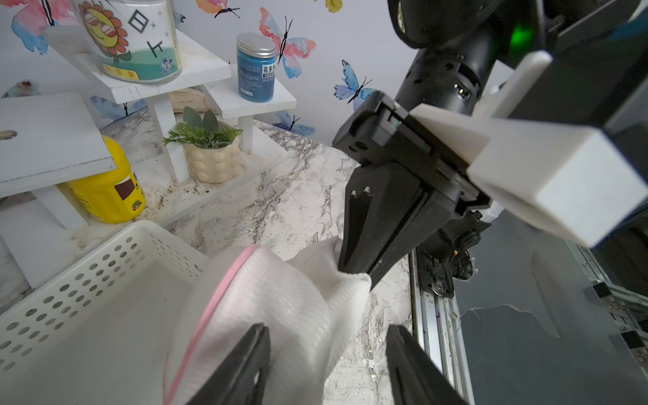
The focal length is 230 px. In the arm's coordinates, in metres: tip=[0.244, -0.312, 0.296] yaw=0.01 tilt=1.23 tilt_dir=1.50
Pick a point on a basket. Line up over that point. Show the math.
Basket: at (88, 280)
Where the gripper would land: (276, 402)
Offset right in the picture ~ -0.247 m
Offset up in the picture ~ 0.099 m
Picture right, in the arm's axes = (cos(yaw), sin(yaw)) = (cos(0.01), sin(0.01)) = (1.000, 0.010)
Picture up, in the arm's axes = (-sin(yaw), cos(yaw)) = (-0.010, 1.000)
Move = offset right * picture right + offset up * picture up = -0.247 * (1.000, 0.010) + 0.099 * (-0.010, 1.000) = (-0.248, 0.097) m
Target = tip + move = (0.244, -0.312) + (-0.248, 0.097) = (-0.004, -0.215) m
Distance to move = sqrt((-0.248)**2 + 0.097**2) = 0.266 m
Already lined up (within 0.02 m)? 0.266 >= 0.02, so no
